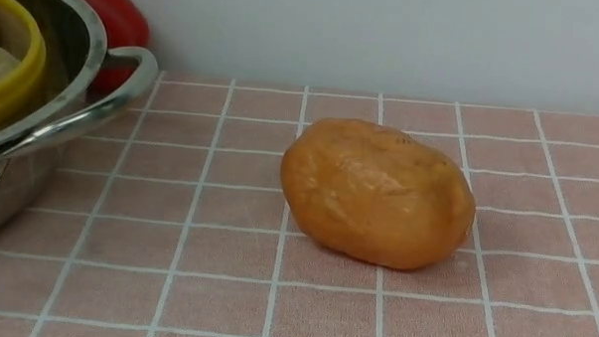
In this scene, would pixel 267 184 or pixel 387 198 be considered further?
pixel 267 184

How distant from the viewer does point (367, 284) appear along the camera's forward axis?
422 mm

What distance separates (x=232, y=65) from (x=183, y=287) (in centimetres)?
23.7

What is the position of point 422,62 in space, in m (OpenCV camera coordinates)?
(0.080, -0.069, 0.595)

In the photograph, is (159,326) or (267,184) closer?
(159,326)

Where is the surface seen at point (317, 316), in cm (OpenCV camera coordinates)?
(0.8, 6.6, 40.1)

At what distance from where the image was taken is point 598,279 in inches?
17.24

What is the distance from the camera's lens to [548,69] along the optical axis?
587 mm

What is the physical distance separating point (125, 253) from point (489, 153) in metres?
0.23

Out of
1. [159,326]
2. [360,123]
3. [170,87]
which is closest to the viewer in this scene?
[159,326]

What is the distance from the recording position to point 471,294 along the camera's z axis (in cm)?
42.0

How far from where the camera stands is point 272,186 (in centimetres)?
49.4

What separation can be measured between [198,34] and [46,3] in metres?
0.12

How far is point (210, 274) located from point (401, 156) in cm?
10.5

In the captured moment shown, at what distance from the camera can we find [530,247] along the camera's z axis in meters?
0.46

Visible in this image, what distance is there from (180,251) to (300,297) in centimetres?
6.7

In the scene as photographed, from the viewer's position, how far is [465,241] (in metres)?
0.46

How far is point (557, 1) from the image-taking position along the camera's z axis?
22.19 inches

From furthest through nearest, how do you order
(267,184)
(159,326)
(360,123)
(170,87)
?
(170,87) > (267,184) > (360,123) > (159,326)

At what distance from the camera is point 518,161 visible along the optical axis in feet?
1.75

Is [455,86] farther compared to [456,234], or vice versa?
[455,86]

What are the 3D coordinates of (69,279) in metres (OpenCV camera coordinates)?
(-0.107, 0.052, 0.413)
